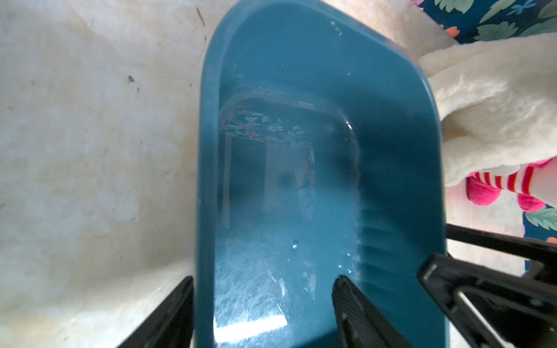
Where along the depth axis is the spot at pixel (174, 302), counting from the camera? 7.5 centimetres
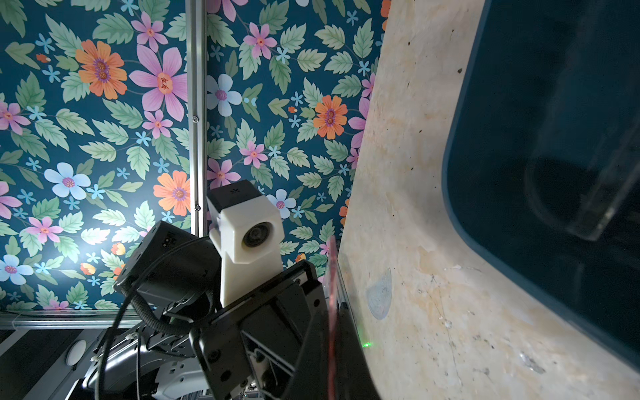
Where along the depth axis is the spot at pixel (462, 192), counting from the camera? 15.8 centimetres
